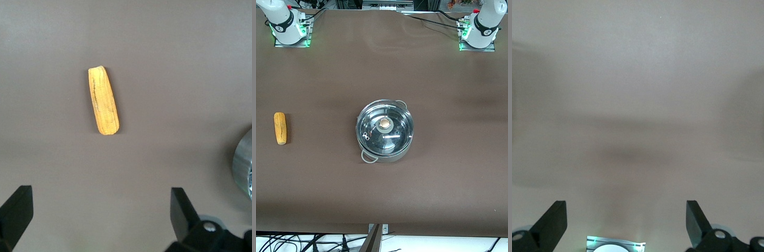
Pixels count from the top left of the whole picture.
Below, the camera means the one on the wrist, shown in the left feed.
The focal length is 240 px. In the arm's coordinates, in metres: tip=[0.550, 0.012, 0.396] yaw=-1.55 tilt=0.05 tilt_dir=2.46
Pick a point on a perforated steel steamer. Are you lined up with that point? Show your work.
Perforated steel steamer: at (251, 161)
Where the gripper would land: (118, 106)
Error right in the picture ≈ 0.281 m
Error up in the picture ≈ -0.108 m
Picture right, in the arm's axes = (cos(yaw), sin(yaw)) = (cos(-1.55), sin(-1.55)) = (0.021, -1.000)
Picture up, in the arm's axes = (-sin(yaw), cos(yaw)) = (1.000, 0.021)
Move = error right × picture right + error up × picture up = 0.281 × (0.021, -1.000) + (-0.108) × (1.000, 0.021) = (-0.102, -0.283) m
Goal = tip + move = (0.550, 0.012) + (-0.102, -0.283) = (0.448, -0.271) m
Length of the move = √((-0.102)² + (-0.283)²) = 0.301 m
Lined up (within 0.02 m)? 0.301 ≥ 0.02, so no
